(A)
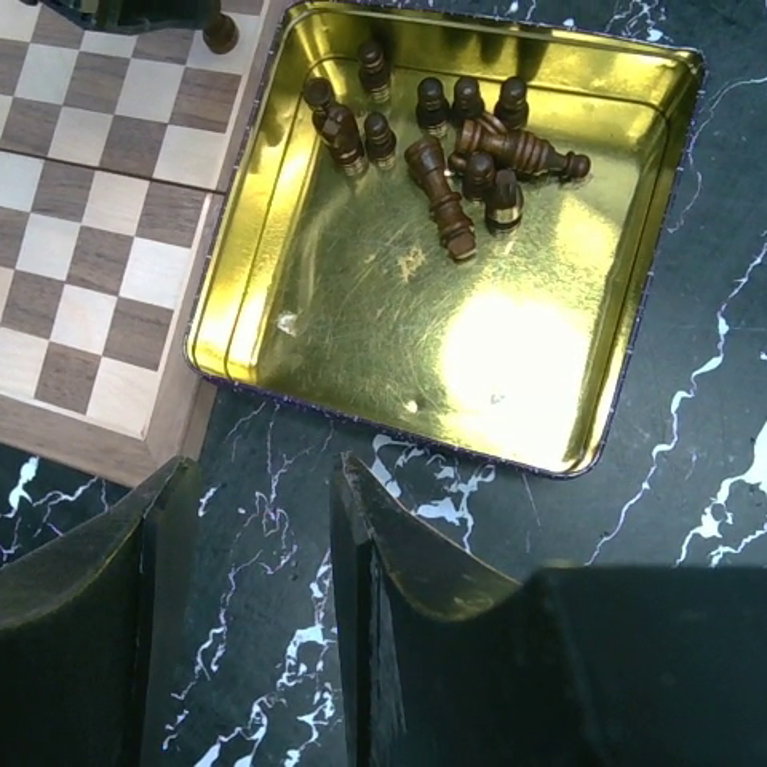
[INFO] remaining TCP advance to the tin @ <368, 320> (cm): 15
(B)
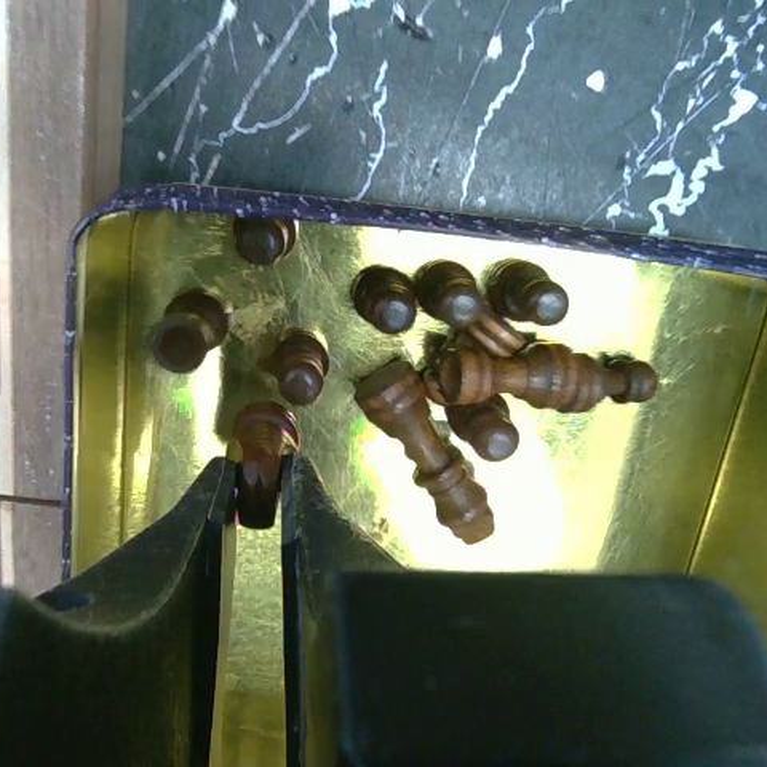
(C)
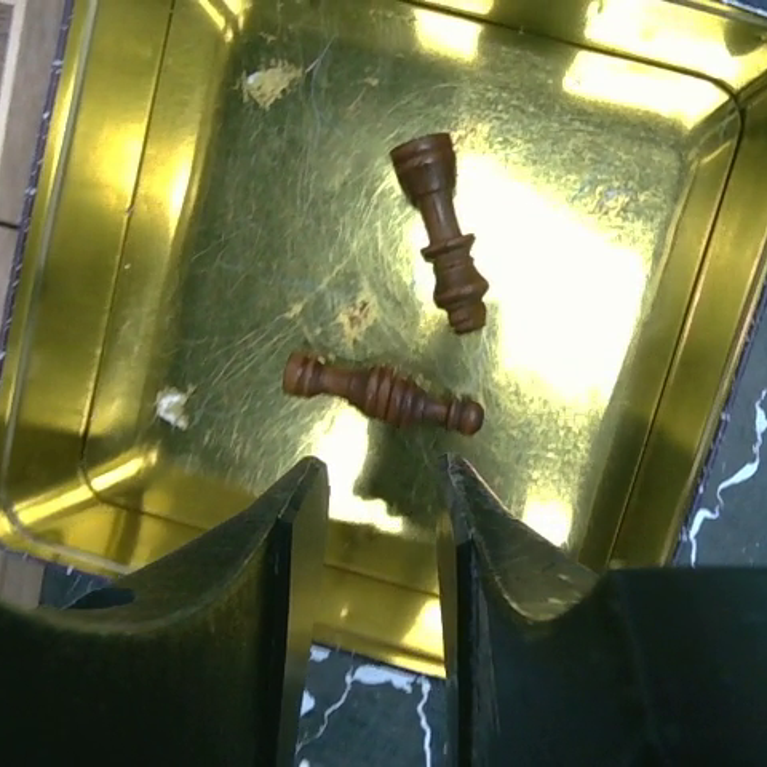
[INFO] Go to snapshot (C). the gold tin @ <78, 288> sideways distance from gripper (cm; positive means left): 8
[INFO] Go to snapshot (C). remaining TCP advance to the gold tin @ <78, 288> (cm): 6
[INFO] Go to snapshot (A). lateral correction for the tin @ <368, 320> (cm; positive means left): -4
